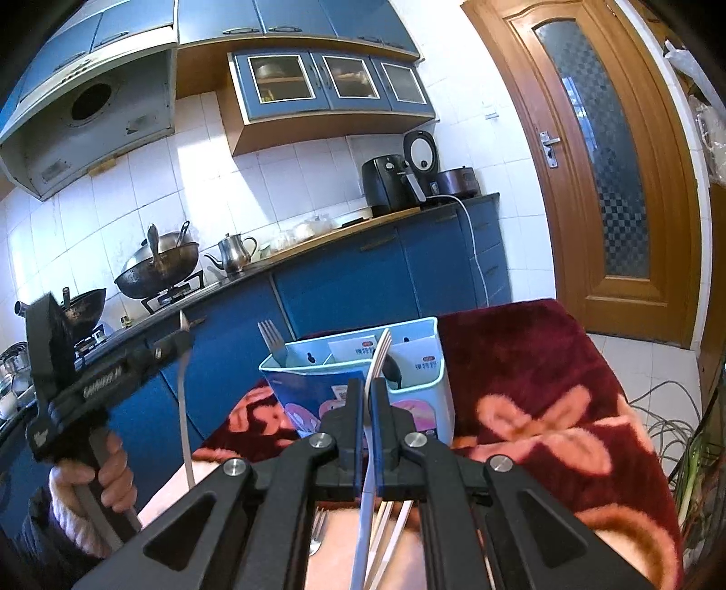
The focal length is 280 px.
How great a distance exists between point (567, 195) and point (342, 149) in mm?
1168

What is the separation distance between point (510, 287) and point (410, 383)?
1.440 metres

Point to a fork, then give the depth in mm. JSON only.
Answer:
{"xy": [272, 338], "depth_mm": 324}

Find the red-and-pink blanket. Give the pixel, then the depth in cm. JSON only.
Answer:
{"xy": [545, 386], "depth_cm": 26.7}

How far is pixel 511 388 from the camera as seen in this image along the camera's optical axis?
0.954 feet

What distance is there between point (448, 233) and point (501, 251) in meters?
0.480

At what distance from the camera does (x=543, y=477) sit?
0.168 metres

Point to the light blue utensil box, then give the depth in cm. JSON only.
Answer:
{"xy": [427, 368], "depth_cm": 28.1}

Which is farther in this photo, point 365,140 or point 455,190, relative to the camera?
point 365,140

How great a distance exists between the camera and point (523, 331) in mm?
386

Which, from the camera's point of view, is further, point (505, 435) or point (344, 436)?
point (505, 435)

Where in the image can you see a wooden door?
(604, 182)

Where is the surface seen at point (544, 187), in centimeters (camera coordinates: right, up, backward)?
(86.6, 61.1, -102.6)

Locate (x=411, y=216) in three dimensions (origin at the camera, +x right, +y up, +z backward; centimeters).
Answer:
(16.9, 34.7, -92.7)

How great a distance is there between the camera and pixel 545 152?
0.928m

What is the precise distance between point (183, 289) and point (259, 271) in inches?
13.44

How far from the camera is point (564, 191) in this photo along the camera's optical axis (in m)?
0.953

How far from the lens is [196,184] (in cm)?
94.2

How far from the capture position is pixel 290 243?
1028mm

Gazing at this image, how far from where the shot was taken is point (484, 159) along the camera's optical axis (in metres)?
1.225

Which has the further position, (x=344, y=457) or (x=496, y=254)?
(x=496, y=254)

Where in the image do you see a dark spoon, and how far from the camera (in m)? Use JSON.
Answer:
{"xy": [393, 368], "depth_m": 0.272}
